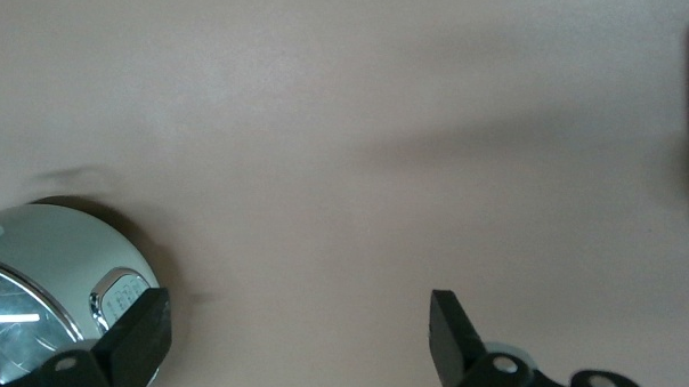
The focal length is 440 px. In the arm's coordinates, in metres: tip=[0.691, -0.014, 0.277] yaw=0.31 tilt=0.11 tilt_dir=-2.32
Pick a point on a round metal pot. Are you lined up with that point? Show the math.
Round metal pot: at (39, 290)
Spot straight below the gripper: (344, 168)
Gap right in the image ≈ -0.235 m
Gap up in the image ≈ -0.074 m
Image right, in the arm's axes = (cos(yaw), sin(yaw)) = (cos(0.31), sin(0.31)) = (0.952, 0.305)
Image up, in the arm's axes = (-sin(yaw), cos(yaw)) = (-0.305, 0.952)
Move = gap right * image right + gap up * image up = -0.235 * (0.952, 0.305) + (-0.074) * (-0.305, 0.952) = (-0.201, -0.142) m
Goal = tip + move = (0.691, -0.014) + (-0.201, -0.142) = (0.490, -0.156) m
Distance to move = sqrt((-0.201)^2 + (-0.142)^2) = 0.246 m
Lined up (within 0.02 m)? 0.246 >= 0.02, so no
